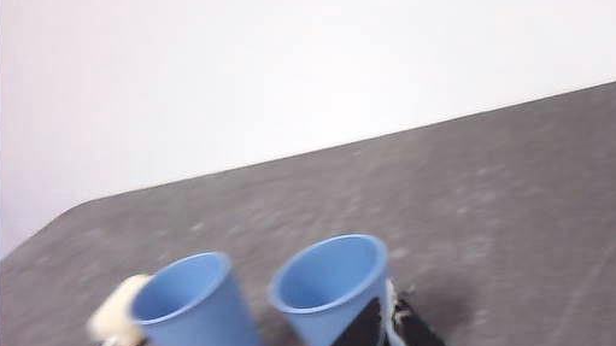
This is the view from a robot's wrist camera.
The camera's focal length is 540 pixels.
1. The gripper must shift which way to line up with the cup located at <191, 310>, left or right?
Should be left.
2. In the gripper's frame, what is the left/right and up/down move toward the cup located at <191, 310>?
It's 14.1 centimeters left and 13.8 centimeters down.
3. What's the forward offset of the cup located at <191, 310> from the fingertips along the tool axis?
Around 22.1 centimeters forward.
